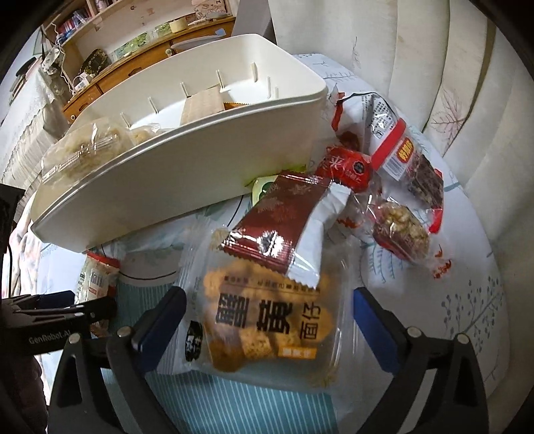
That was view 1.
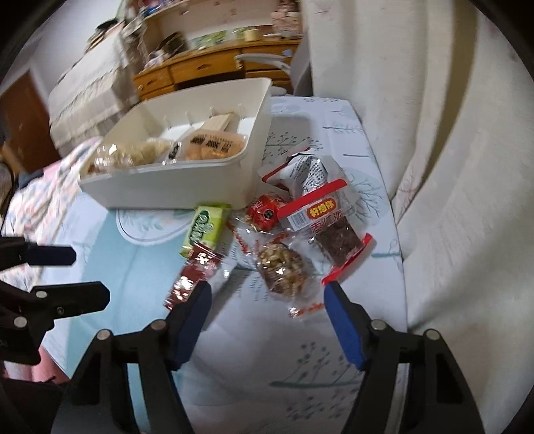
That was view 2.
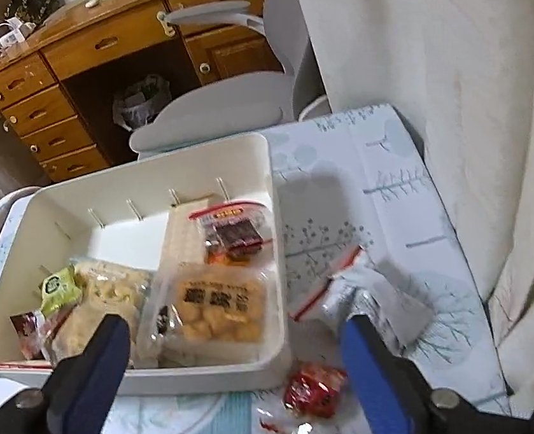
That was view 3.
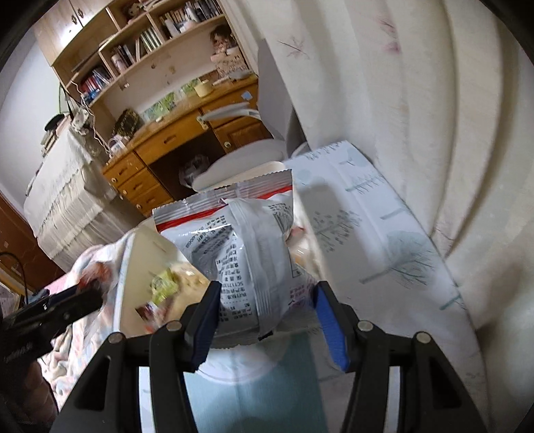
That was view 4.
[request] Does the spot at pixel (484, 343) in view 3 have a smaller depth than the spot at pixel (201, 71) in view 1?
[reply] No
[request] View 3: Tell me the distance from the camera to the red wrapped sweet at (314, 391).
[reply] 27.7 cm
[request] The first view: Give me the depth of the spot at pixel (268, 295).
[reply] 9.6 cm
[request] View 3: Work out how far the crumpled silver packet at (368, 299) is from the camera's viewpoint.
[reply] 28.6 cm
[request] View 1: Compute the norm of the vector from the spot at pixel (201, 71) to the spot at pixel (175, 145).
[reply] 23.8 cm
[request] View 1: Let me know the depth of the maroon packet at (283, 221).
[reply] 10.0 cm
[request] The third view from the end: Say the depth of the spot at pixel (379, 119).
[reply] 23.4 cm
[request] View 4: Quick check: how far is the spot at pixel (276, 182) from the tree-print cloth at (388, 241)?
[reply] 21.8 cm
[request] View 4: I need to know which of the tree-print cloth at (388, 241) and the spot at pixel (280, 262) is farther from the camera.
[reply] The tree-print cloth at (388, 241)
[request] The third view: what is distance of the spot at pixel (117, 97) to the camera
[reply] 157.9 cm
